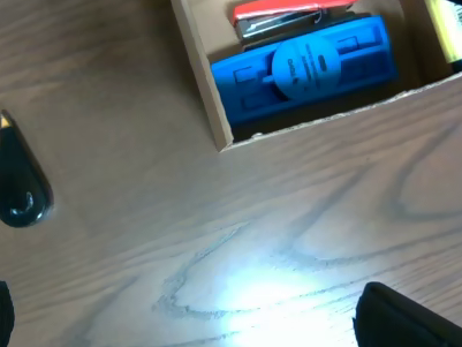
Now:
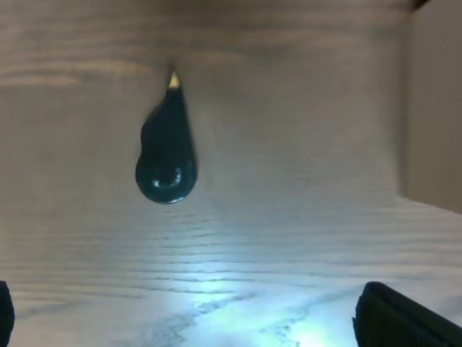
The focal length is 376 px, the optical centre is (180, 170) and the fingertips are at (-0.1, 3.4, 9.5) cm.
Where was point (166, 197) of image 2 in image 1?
[27, 220]
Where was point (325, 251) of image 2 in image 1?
[179, 220]
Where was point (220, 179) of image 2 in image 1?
[72, 189]
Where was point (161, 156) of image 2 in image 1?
[11, 187]
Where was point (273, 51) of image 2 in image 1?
[79, 70]
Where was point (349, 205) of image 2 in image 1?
[184, 174]
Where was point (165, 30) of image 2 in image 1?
out of view
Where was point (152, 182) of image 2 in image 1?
[11, 211]
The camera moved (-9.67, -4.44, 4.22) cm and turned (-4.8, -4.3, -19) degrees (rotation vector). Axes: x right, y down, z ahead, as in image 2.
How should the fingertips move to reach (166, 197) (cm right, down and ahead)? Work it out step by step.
Same point in image 1: (27, 220)
Lens distortion: small
Corrected for the turn = (27, 220) rotated by (4.8, 4.3, 19) degrees = (56, 142)
Parallax in x = 56 - 166 = -110 px
Pixels from centre = 56 - 180 = -124 px
Depth = (focal length * move right - pixels from centre * move ahead) / parallax = (376 * (-9.67) - (-124) * 4.22) / (-110) = (-3635.92 - (-523.28)) / (-110) = -3112.64 / (-110) = 28.3 cm
Right of the camera = (x - centre x) * depth / focal length = (166 - 180) * 28.3 / 376 = -1.1 cm
Down from the camera = (y - centre y) * depth / focal length = (197 - 170) * 28.3 / 376 = 2.0 cm
From the fingertips = (right, down, depth) - fingertips = (-1.1, 2.0, 28.3) - (-0.1, 3.4, 9.5) = (-1.0, -1.4, 18.8) cm
Is that point where the fingertips would close? no
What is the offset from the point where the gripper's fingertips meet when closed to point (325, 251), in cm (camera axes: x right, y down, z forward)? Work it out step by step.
Same point in image 1: (179, 220)
Lens distortion: small
Corrected for the turn = (179, 220) rotated by (4.8, 4.3, 19) degrees = (196, 190)
Parallax in x = 196 - 325 = -129 px
Pixels from centre = 196 - 180 = 16 px
Depth = (focal length * move right - pixels from centre * move ahead) / parallax = (376 * (-9.67) - 16 * 4.22) / (-129) = (-3635.92 - 67.52) / (-129) = -3703.44 / (-129) = 28.7 cm
Right of the camera = (x - centre x) * depth / focal length = (325 - 180) * 28.7 / 376 = 11.1 cm
Down from the camera = (y - centre y) * depth / focal length = (251 - 170) * 28.7 / 376 = 6.2 cm
From the fingertips = (right, down, depth) - fingertips = (11.1, 6.2, 28.7) - (-0.1, 3.4, 9.5) = (11.2, 2.8, 19.2) cm
Is that point where the fingertips would close? no
